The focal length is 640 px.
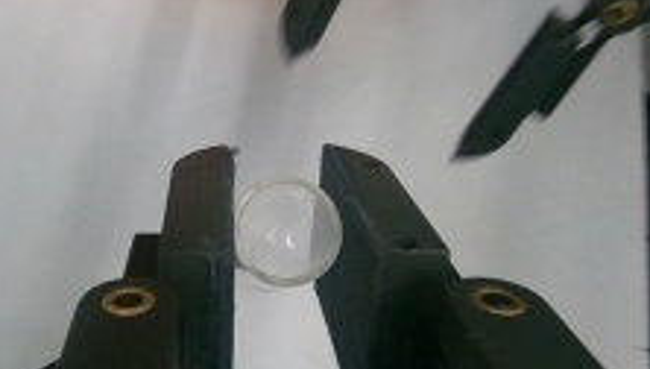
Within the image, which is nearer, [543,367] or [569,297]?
[543,367]

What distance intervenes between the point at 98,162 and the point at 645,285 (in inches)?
10.11

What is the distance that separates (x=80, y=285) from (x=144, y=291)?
0.701 ft

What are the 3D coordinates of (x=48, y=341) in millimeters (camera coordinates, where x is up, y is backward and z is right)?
(-67, -256, -117)

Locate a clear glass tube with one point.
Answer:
(288,232)

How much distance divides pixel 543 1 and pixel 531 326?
314 mm

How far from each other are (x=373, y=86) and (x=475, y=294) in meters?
0.250

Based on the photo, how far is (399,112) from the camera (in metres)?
0.319

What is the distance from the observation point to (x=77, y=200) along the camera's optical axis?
10.83 inches

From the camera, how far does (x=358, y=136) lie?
0.311 meters

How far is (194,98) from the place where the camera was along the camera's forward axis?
300mm

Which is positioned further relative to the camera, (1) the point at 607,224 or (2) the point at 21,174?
(1) the point at 607,224

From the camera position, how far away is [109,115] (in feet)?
0.948

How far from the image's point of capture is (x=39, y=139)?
279 millimetres

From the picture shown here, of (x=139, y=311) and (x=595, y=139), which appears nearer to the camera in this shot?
(x=139, y=311)

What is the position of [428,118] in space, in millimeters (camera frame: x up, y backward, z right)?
(32, -321, 49)

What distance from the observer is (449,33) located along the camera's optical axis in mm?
336

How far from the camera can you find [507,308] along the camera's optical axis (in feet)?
0.253
